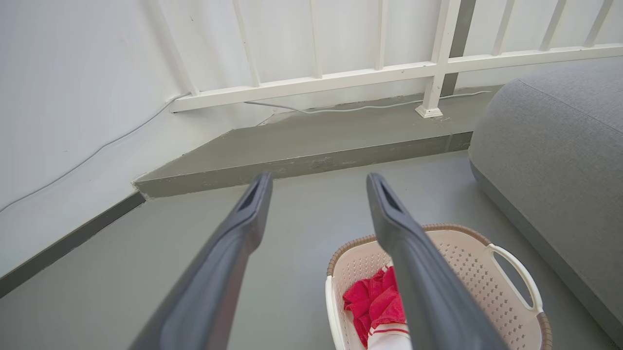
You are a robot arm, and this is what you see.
> Is point (x=217, y=155) further away from the camera than point (x=319, y=108)?
no
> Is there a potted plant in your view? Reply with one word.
No
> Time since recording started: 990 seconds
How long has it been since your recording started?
It has been 990 seconds since the recording started.
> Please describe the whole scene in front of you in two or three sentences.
My two dark grey gripper fingers point toward a grey floor, with a beige perforated basket holding red and white fabric at the lower right. A large grey upholstered piece sits on the right. Behind them are a raised grey ledge, a white railing and white walls with a thin cable running along them.
> In this picture, how far from the camera is the white wall at (x=73, y=97)? (in centimeters) A rough figure will do. Leave out the unit.
53
> Does point (x=518, y=328) sit beyond the 80 centimeters mark from the camera?
no
> Which one's nearer, the white railing at (x=340, y=80) or point (x=489, y=300)?
point (x=489, y=300)
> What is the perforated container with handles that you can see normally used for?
It is normally used for holding and carrying clothes or laundry.
